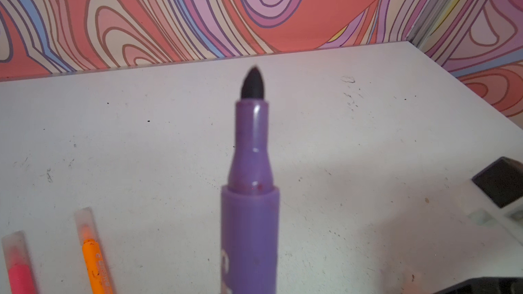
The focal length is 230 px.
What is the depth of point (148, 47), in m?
0.450
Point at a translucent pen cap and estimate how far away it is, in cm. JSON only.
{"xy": [14, 248], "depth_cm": 23.8}
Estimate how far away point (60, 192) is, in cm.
28.3
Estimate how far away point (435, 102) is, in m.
0.464
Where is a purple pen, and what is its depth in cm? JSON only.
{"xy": [238, 241], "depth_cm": 5.3}
